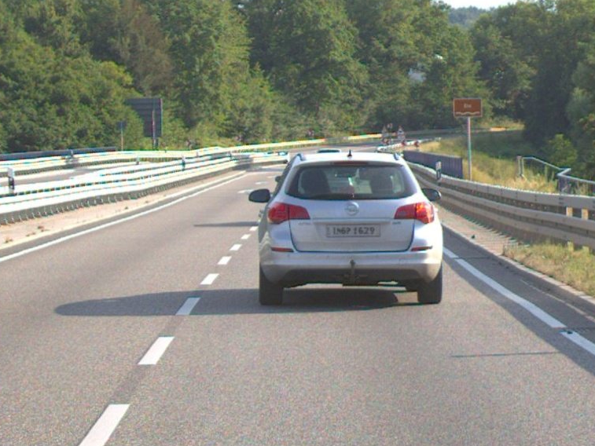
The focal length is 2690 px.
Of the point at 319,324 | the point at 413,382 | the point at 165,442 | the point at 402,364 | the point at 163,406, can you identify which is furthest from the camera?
the point at 319,324

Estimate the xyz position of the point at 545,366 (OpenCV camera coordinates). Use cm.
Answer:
(194, 111, 2108)

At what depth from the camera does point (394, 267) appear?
80.5 feet

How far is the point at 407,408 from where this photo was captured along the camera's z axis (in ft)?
56.4

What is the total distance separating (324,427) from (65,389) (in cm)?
345

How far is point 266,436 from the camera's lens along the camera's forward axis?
50.5 feet

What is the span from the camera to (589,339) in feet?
78.9

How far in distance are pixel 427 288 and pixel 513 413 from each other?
768 centimetres

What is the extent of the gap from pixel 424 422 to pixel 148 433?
1.75m

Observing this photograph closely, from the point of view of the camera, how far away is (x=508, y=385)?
18915 mm

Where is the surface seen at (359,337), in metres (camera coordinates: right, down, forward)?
(0.57, 1.04, 24.70)

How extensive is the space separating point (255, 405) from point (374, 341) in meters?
6.62

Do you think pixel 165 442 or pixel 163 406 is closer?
pixel 165 442

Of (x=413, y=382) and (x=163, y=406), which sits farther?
(x=413, y=382)

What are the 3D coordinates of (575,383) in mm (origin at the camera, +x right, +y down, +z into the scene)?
(1984, 1141, 19192)

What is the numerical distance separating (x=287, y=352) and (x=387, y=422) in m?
6.69

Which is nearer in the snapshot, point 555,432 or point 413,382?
point 555,432

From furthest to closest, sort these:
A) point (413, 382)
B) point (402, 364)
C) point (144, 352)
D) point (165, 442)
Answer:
point (144, 352) > point (402, 364) > point (413, 382) > point (165, 442)

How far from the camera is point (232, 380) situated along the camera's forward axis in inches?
772

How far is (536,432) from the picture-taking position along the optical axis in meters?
15.7

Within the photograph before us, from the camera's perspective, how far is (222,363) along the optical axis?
21453 millimetres

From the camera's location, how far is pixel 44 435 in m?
15.5

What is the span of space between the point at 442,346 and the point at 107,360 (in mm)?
3334
